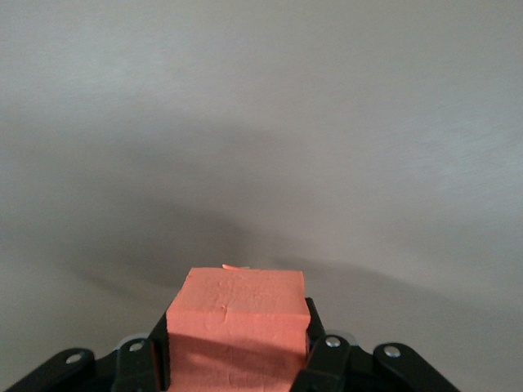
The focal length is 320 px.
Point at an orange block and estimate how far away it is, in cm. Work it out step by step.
Location: (239, 322)
Endpoints: (167, 329), (306, 329)
Size in the image = 306 - 167 = 139 px
True size ~ 5.6 cm
Distance = focal length * true size / size in the image = 320 * 5.6 / 139 = 12.9 cm
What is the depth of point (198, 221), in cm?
26.3
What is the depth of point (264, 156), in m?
0.244
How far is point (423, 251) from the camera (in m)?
0.234
